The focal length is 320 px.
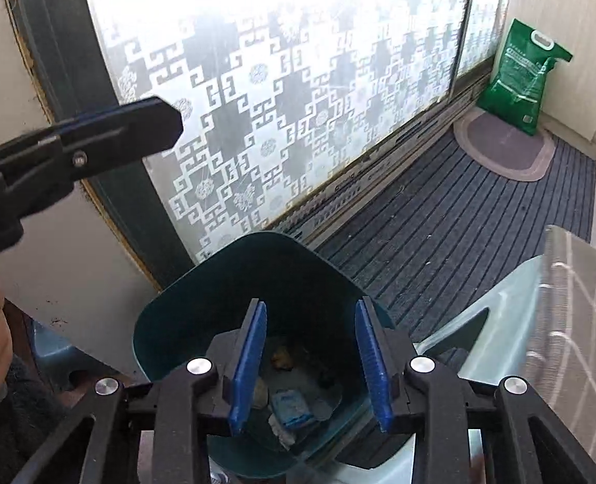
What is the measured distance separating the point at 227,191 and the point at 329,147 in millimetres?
220

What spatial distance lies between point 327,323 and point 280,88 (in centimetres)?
32.4

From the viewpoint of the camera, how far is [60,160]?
7.2 centimetres

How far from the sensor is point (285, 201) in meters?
0.551

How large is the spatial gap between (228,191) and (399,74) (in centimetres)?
43.7

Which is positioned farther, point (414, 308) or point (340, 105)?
point (414, 308)

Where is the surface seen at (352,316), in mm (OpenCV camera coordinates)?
(63, 87, 362)

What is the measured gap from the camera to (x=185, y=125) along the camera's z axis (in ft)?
1.039

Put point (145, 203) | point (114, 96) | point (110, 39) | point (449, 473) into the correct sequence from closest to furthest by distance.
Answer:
point (449, 473) → point (110, 39) → point (114, 96) → point (145, 203)

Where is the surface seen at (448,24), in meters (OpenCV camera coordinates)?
(0.377, -0.544, 0.591)

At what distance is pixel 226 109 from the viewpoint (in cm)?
34.4

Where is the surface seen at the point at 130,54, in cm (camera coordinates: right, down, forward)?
(-15.4, -16.6, 22.0)

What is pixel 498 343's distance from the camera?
0.161 m

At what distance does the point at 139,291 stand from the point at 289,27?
37.4 centimetres

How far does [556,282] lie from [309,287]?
30.7 cm

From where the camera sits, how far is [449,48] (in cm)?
66.8

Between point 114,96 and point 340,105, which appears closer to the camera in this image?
point 114,96

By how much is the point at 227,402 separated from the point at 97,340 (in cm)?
35.3

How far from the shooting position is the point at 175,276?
16.70 inches

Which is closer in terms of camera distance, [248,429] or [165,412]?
[165,412]

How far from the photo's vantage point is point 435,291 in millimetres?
613

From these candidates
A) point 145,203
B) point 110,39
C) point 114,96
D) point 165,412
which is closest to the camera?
point 165,412

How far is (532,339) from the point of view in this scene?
10.3 cm
